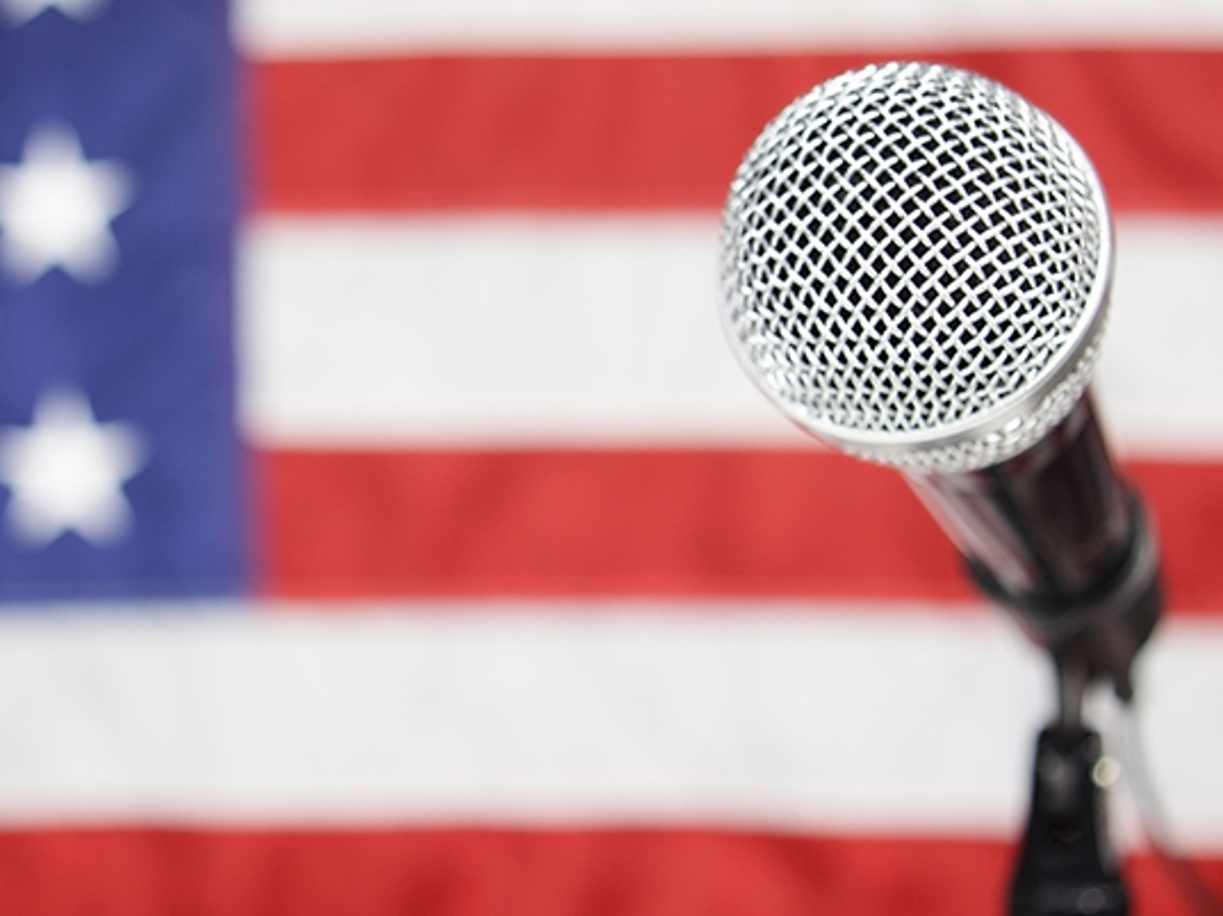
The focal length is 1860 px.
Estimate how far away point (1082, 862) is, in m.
0.290
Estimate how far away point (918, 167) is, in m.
0.228
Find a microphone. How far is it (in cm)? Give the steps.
Position in the image: (953, 333)
Edge pixels: (827, 83), (1128, 689)
Apparent size = sqrt((1128 - 827)**2 + (689 - 83)**2) = 677 px
Physical size ~ 8.3 cm
Distance from the camera = focal length * physical size / apparent size = 1860 * 8.3 / 677 = 22.8 cm
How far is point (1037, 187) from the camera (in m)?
0.229
